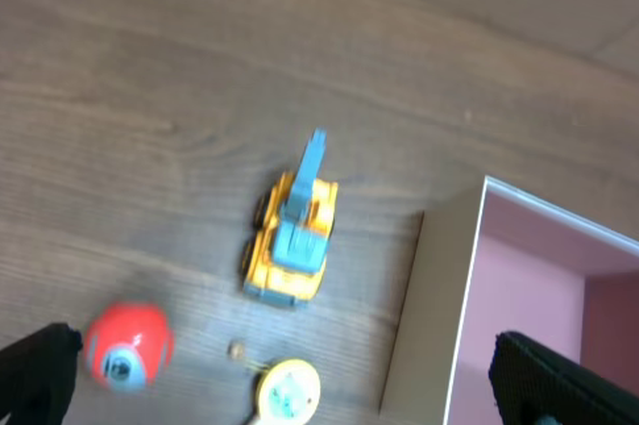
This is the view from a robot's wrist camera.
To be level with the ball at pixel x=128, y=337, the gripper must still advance 13 centimeters.
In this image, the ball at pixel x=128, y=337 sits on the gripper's left.
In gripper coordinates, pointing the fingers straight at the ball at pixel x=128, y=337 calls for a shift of 10 centimeters to the left and 13 centimeters down.
